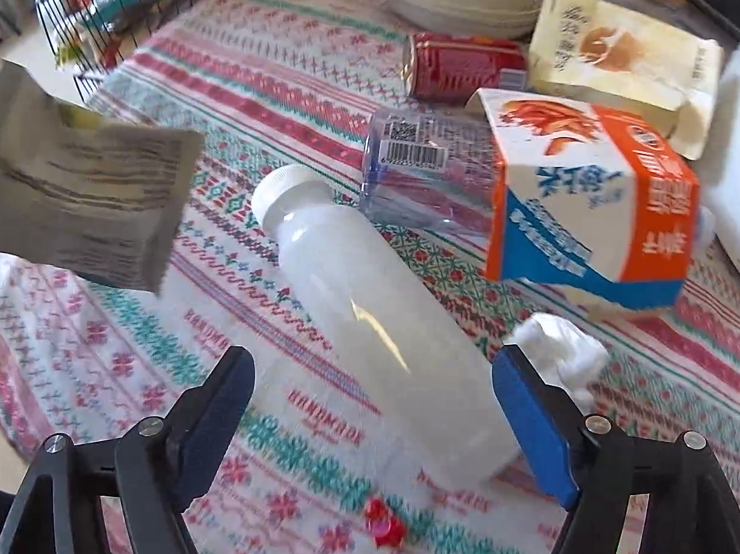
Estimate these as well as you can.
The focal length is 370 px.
If something is placed just right of the frosted white plastic bottle located at x=373, y=312 in the picture, is it on the side of the frosted white plastic bottle located at x=373, y=312 that faces the white tissue?
Yes
Leaving out the nearer of the white tissue and the beige pouch to the camera, is the white tissue the one left?
No
Suppose something hits the frosted white plastic bottle located at x=373, y=312 on the side opposite the beige pouch. Does the frosted white plastic bottle located at x=373, y=312 move left or right in the image?
Right
Does the white tissue fall short of being as far from the camera as the beige pouch?
Yes
Scanning upward from the bottom edge of the image, which of the frosted white plastic bottle located at x=373, y=312 or the beige pouch do you hit first?
The frosted white plastic bottle
